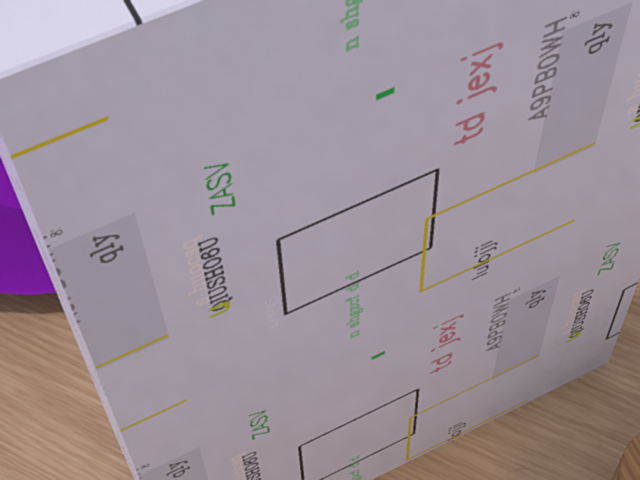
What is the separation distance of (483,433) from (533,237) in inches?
5.57

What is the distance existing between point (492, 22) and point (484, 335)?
17.1cm

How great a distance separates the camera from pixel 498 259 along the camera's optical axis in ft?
1.315

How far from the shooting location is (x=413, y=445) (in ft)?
1.634

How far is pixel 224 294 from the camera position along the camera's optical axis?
337 millimetres

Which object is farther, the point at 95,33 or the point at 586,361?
the point at 586,361

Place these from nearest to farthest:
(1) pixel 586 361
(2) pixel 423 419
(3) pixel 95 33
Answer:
(3) pixel 95 33 → (2) pixel 423 419 → (1) pixel 586 361

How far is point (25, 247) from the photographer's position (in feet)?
1.830

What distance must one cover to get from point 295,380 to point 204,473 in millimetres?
52

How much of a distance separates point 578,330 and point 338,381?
0.117 metres

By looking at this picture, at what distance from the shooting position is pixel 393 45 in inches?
11.24

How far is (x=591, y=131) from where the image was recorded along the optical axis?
1.190 feet

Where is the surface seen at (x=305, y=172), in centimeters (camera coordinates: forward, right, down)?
(30.9, -0.4, -1.7)

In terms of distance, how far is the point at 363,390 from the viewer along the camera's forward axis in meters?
0.432

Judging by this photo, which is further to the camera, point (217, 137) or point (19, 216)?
point (19, 216)

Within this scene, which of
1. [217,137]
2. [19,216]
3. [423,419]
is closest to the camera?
[217,137]

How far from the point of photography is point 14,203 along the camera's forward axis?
1.901 ft

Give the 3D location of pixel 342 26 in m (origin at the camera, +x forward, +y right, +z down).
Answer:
(0.271, 0.005, -0.046)

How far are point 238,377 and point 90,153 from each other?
131mm

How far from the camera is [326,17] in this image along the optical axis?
0.267 metres

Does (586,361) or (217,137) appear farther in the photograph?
(586,361)

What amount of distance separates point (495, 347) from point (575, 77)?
14.8 cm

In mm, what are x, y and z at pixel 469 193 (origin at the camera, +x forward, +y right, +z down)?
(357, 43, -13)
